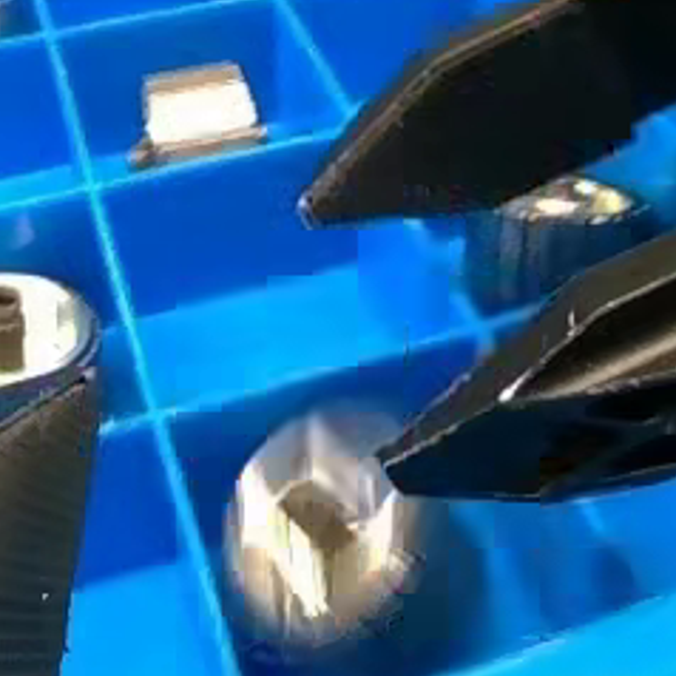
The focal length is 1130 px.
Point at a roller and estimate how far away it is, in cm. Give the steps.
Position in the image: (319, 552)
Edges: (284, 423), (356, 638)
Size in the image = sqrt((356 - 284)**2 + (638 - 423)**2) = 227 px
Actual size ~ 3.4 cm
Distance from the camera = focal length * actual size / size in the image = 1130 * 3.4 / 227 = 16.9 cm
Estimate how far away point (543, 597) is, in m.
0.191
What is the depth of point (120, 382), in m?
0.202
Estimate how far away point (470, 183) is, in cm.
17.5
